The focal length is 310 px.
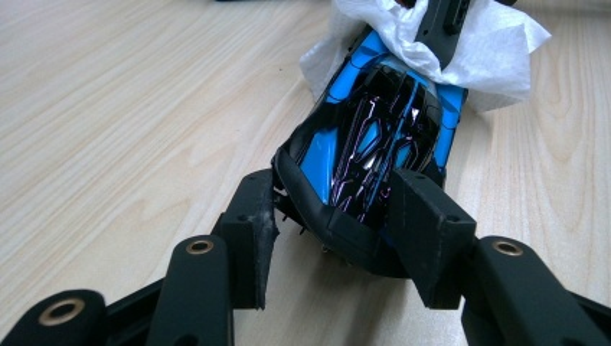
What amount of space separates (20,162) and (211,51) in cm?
14.4

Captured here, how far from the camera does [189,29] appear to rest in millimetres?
271

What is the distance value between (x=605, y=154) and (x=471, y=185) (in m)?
0.08

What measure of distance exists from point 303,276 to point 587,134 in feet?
0.57

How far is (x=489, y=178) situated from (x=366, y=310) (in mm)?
93

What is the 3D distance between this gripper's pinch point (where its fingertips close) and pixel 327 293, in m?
0.04

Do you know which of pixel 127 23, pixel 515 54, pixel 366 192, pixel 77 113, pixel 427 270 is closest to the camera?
pixel 427 270

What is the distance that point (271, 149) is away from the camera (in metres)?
0.17

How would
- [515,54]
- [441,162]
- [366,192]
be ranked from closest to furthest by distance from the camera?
[366,192]
[441,162]
[515,54]

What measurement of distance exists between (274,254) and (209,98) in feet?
0.40

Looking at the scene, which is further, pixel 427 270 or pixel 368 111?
pixel 368 111

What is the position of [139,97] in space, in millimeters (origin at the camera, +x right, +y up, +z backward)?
(-112, 51, -211)

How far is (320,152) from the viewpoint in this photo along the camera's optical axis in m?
0.10

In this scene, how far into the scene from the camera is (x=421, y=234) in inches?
2.97

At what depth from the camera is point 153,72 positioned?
0.755ft

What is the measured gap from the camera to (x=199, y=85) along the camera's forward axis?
0.710 ft

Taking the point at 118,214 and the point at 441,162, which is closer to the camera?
the point at 441,162

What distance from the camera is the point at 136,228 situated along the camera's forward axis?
5.72 inches

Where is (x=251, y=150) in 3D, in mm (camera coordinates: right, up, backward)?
(-29, 12, -175)

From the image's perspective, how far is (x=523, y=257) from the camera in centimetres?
6.2

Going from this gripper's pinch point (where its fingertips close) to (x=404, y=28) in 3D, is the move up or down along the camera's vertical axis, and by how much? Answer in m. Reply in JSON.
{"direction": "up", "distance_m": 0.073}

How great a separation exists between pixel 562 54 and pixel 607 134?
86mm

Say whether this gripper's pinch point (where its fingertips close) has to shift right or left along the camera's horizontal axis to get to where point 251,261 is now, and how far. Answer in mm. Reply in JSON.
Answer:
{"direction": "left", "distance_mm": 23}

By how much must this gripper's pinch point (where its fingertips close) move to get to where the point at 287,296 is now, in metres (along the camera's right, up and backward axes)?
(-0.017, -0.042, -0.011)

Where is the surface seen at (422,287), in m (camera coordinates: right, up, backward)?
(0.029, -0.028, -0.077)

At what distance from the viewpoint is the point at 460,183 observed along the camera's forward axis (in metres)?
0.15
